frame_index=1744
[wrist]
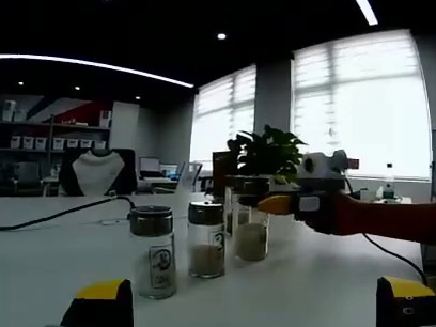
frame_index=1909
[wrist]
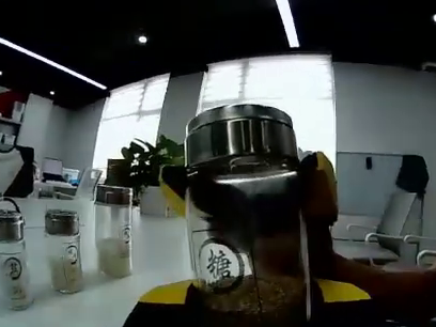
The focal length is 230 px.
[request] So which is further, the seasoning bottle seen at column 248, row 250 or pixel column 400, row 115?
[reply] pixel column 400, row 115
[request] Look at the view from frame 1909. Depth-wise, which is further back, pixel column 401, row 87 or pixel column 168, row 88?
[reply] pixel column 168, row 88
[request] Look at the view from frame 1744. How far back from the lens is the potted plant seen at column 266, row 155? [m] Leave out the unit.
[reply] 1.01
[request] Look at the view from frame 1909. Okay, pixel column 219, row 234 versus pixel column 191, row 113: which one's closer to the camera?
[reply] pixel column 219, row 234
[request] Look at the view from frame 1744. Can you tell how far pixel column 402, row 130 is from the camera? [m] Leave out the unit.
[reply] 1.68
